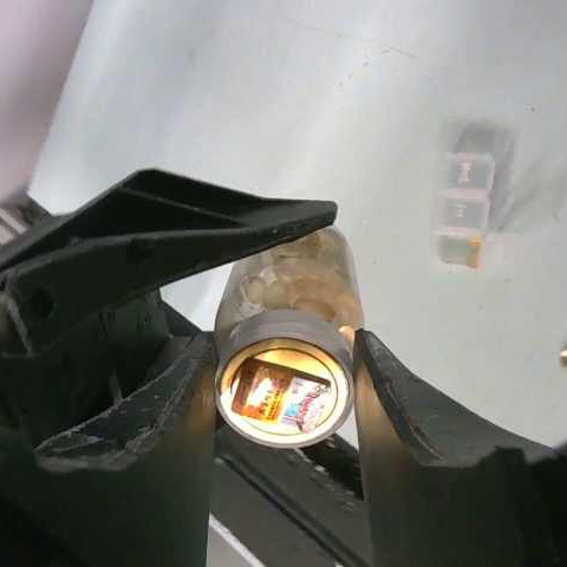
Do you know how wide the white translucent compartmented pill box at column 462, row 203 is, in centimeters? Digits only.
4.1

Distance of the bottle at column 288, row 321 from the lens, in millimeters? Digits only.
141

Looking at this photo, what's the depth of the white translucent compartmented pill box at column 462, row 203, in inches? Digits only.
15.6

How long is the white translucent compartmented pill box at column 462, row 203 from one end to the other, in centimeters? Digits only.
8.6

